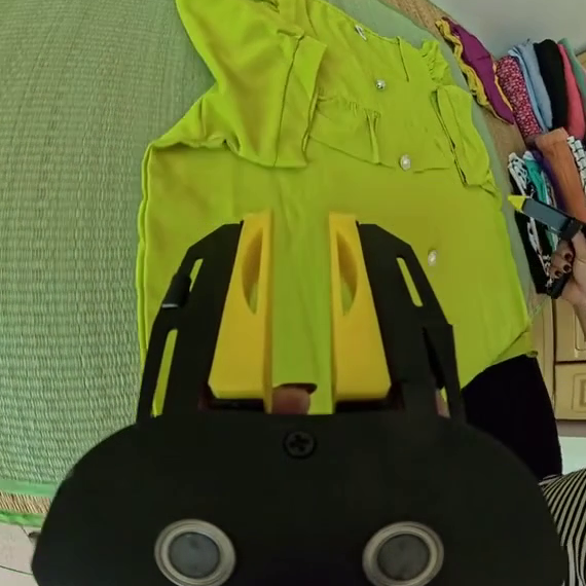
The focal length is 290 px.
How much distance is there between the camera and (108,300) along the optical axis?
227mm

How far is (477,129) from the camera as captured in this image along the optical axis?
0.628 meters

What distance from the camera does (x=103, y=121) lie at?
0.220 meters

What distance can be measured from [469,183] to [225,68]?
1.801ft

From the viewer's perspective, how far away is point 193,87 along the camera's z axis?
0.267 meters

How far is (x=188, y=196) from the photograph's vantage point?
26.5cm

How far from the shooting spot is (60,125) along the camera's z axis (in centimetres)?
19.8

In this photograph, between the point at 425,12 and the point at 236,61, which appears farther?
the point at 425,12

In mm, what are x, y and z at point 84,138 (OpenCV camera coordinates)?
(-208, -138, 213)

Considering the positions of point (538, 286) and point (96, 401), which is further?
point (538, 286)

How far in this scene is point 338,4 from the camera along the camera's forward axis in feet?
1.286

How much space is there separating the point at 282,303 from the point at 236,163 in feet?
0.525

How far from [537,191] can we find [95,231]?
1088mm

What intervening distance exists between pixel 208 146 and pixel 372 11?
601mm

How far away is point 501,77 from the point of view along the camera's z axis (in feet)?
2.761

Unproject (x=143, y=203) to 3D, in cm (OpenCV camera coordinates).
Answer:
(-14.0, -7.7, 23.9)

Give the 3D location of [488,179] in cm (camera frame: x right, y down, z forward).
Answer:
(48.5, -25.5, 57.5)

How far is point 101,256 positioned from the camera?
0.225 metres

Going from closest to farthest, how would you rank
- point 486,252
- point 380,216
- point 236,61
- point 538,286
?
point 236,61, point 380,216, point 486,252, point 538,286

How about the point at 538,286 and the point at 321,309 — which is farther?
the point at 538,286

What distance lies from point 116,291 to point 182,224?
0.289 ft

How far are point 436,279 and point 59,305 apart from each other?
0.497 m

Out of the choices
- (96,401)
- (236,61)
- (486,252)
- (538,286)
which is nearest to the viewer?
(96,401)
